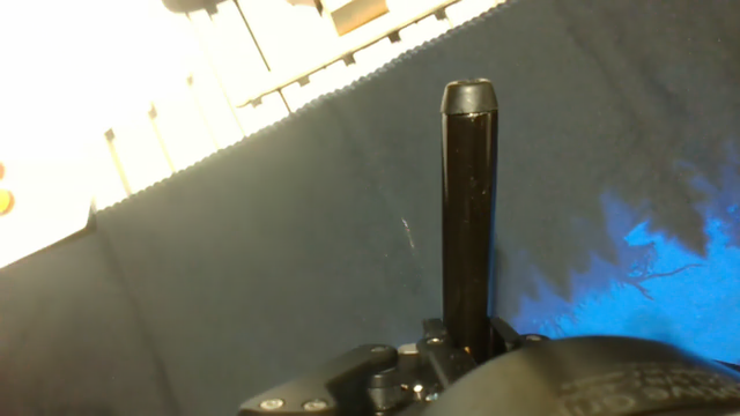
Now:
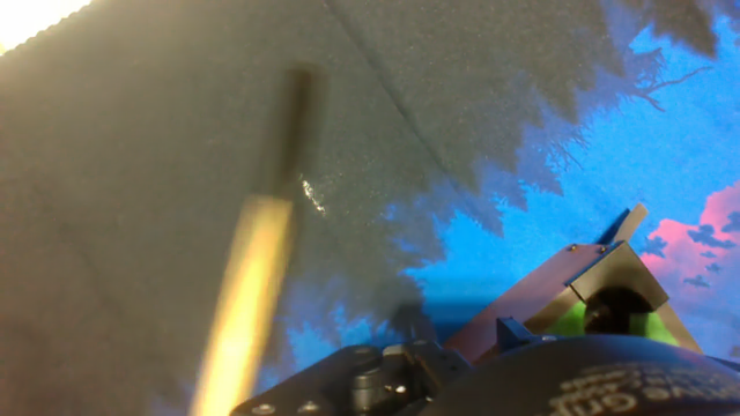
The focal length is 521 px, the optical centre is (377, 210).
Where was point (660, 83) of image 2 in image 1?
[652, 274]
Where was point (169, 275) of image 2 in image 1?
[217, 386]
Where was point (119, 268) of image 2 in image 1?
[181, 374]
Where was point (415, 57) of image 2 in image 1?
[434, 229]
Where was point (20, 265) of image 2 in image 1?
[111, 361]
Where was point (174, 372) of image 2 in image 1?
out of view
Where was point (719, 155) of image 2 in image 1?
[704, 346]
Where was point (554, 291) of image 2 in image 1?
out of view
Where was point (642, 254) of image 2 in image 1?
out of view
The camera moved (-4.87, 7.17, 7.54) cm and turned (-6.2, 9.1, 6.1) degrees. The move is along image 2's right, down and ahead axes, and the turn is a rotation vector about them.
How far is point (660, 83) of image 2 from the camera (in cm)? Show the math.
Same point in image 1: (652, 274)
Lens distortion: small
Without the rotation = (652, 274) rotated by (6.2, -9.1, -6.1) degrees = (555, 192)
Shift in y = 192 - 83 = 109 px
Pixels from centre = 192 - 210 = -18 px
Depth = (focal length * move down - pixels from centre * move ahead) / shift = (521 * 7.17 - (-18) * 7.54) / 109 = (3735.57 - (-135.72)) / 109 = 3871.29 / 109 = 35.5 cm
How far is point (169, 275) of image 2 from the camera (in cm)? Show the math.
Same point in image 1: (217, 386)
Lens distortion: small
Without the rotation = (217, 386) rotated by (6.2, -9.1, -6.1) degrees = (146, 354)
Shift in y = 354 - 275 = 79 px
Pixels from centre = 354 - 210 = 144 px
Depth = (focal length * move down - pixels from centre * move ahead) / shift = (521 * 7.17 - 144 * 7.54) / 79 = (3735.57 - 1085.76) / 79 = 2649.81 / 79 = 33.5 cm
